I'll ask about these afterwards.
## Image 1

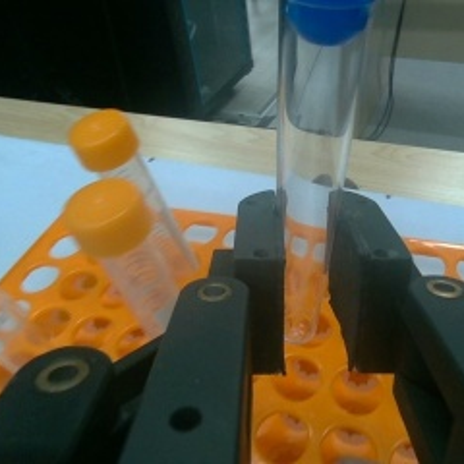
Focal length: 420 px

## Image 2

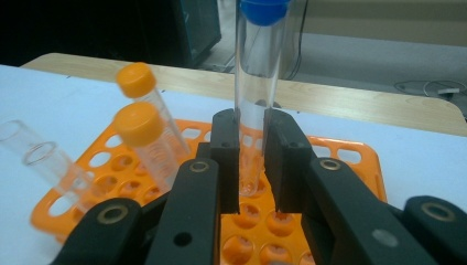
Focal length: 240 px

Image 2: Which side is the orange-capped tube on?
left
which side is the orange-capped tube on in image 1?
left
